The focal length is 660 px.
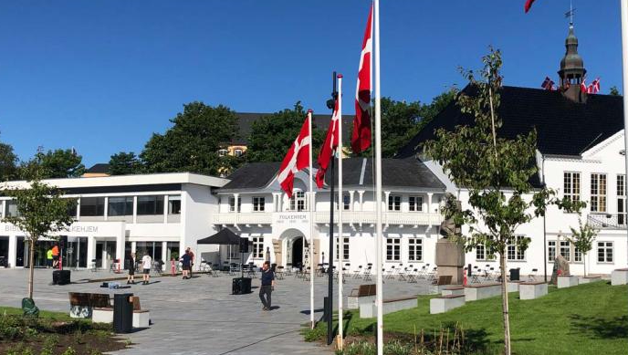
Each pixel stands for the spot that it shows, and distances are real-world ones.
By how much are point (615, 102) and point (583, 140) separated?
24.2ft

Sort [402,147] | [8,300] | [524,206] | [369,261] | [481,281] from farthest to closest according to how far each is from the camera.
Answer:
[402,147]
[369,261]
[481,281]
[8,300]
[524,206]

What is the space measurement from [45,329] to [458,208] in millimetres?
11404

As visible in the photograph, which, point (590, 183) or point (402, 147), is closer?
point (590, 183)

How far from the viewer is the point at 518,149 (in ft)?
37.1

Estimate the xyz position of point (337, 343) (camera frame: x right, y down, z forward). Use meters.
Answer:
(0.53, 3.79, 15.02)

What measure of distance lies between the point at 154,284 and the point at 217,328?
18772 mm

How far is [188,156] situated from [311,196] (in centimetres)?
5323

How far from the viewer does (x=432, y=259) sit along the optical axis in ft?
159

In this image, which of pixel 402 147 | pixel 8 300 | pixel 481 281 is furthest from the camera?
pixel 402 147

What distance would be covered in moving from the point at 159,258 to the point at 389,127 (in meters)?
29.7

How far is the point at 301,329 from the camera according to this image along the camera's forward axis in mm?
19142

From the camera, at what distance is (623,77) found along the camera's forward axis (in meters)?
6.67

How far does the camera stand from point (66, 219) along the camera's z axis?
28.5 metres

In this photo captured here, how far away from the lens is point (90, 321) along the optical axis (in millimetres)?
20483

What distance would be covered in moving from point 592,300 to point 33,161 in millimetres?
22310

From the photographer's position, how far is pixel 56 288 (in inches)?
1367

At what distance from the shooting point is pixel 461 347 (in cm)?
1363

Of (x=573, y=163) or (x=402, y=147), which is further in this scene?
(x=402, y=147)

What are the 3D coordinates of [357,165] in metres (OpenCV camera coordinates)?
(3.42, -0.93, 51.97)

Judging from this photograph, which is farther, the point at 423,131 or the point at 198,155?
the point at 198,155

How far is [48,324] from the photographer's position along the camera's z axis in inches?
708

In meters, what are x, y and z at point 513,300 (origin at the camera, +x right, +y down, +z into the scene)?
(6.40, 3.95, 20.96)
